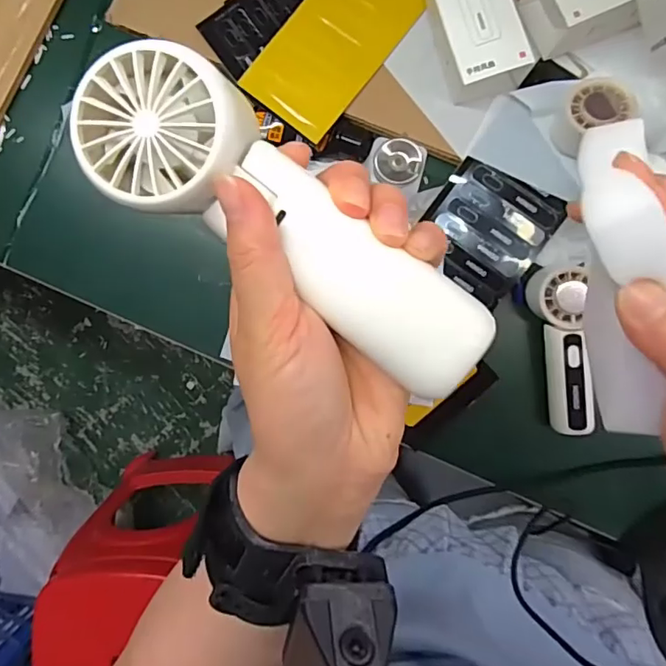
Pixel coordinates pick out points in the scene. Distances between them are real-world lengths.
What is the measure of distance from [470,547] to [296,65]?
0.463 m

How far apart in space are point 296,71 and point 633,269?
0.443 m

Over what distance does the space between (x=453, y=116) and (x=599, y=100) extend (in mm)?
129

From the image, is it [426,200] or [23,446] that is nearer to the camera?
[426,200]

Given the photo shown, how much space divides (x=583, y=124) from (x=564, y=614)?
38.5 cm

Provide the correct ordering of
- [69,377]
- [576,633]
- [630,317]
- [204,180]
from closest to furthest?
[204,180]
[630,317]
[576,633]
[69,377]

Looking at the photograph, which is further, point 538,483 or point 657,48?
point 538,483

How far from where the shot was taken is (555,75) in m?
0.518

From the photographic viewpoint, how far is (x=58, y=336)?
1296 millimetres

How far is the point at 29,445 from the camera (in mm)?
1181

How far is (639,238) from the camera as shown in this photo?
0.166 m

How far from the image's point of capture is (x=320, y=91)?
0.519m

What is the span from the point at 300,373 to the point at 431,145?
1.396ft

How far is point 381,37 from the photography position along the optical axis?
51.8 centimetres

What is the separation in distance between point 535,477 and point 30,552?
3.950ft

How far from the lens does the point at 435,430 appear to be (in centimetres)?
57.1

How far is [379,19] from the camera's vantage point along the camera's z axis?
515 millimetres

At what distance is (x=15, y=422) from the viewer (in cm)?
119.5

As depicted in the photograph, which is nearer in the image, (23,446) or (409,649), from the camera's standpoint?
(409,649)

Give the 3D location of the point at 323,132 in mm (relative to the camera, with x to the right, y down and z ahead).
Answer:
(-11, -211, 529)

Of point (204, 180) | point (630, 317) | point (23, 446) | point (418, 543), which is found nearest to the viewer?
point (204, 180)

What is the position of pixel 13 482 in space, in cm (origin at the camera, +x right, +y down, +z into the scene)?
(-71.7, 32.3, 119.2)

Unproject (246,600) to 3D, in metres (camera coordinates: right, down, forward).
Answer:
(-0.038, 0.107, 0.239)
